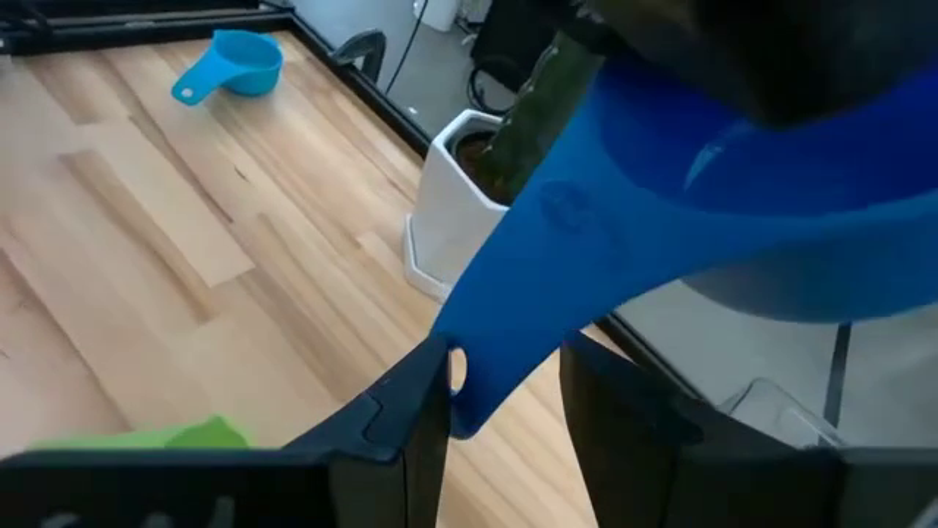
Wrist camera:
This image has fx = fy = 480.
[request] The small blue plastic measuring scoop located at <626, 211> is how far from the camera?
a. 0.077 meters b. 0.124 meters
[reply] a
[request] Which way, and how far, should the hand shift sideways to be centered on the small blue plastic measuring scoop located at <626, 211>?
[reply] 0.016 meters to the right
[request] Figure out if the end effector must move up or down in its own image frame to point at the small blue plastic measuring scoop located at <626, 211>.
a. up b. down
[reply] a
